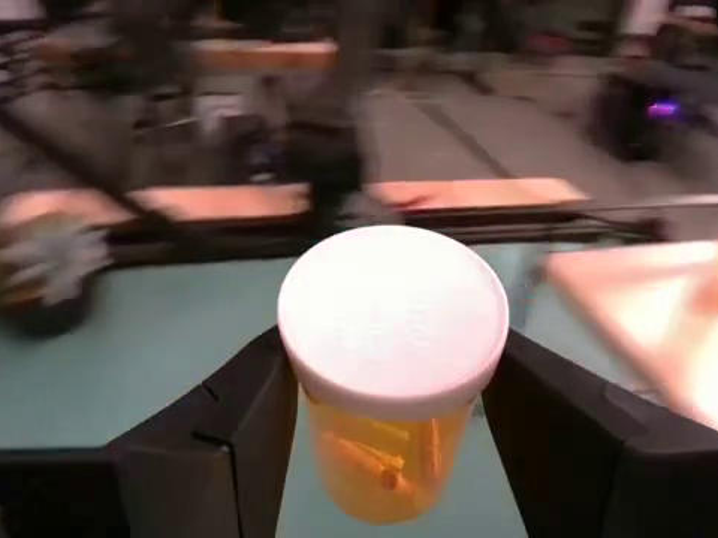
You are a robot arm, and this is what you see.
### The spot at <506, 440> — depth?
Around 9.0 cm.

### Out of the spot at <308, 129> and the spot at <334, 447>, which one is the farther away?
The spot at <308, 129>.

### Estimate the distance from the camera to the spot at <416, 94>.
Around 399.8 cm.

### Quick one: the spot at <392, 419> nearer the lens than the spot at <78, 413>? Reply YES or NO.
YES.

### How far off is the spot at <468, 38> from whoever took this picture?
Around 383.3 cm.

